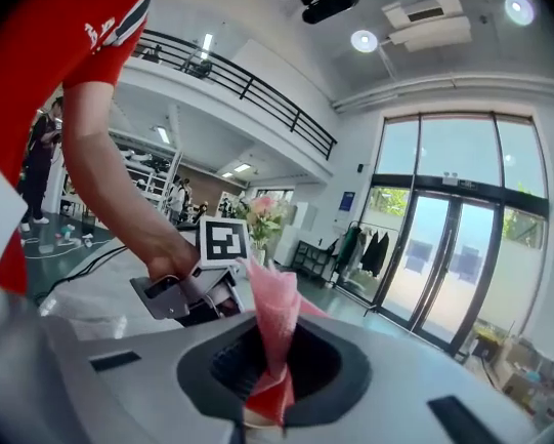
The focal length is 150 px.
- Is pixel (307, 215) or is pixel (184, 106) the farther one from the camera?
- Probably pixel (307, 215).
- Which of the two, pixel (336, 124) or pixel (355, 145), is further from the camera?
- I think pixel (336, 124).
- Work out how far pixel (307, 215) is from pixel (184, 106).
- Straight line: 3.45 m.
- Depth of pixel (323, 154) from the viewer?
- Estimated at 3.80 m.
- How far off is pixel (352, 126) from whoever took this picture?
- Pixel (352, 126) sits about 3.47 m away.
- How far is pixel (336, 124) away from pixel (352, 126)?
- 0.53 m
